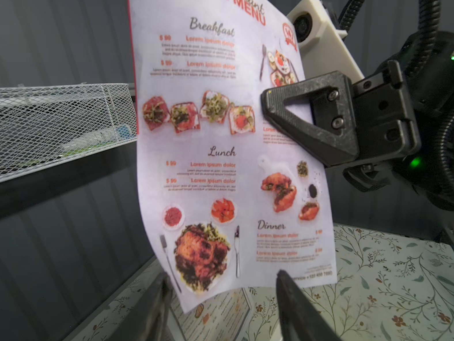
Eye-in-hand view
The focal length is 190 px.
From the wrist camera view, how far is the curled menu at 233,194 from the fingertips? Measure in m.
~0.046 m
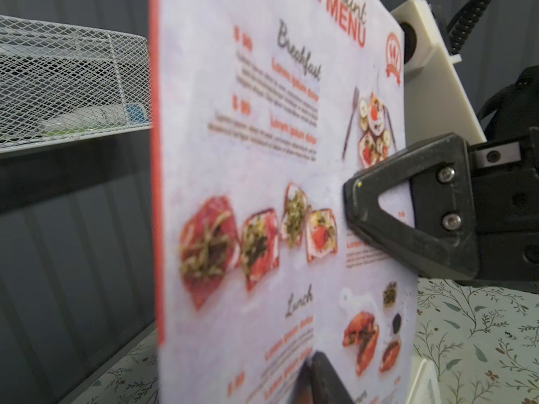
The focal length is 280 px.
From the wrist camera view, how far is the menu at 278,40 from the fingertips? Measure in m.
~0.095 m
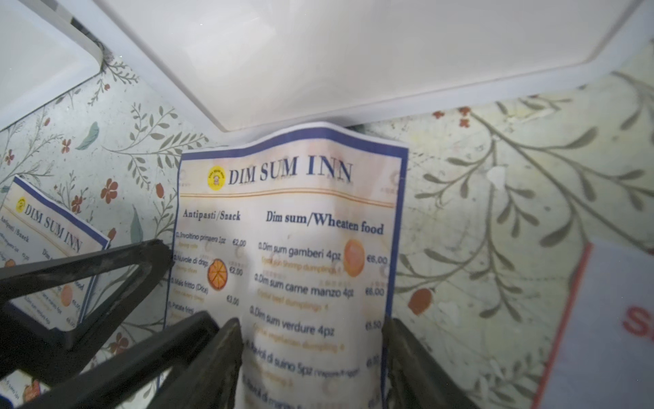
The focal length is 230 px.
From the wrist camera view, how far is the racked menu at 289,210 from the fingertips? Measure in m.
~0.048 m
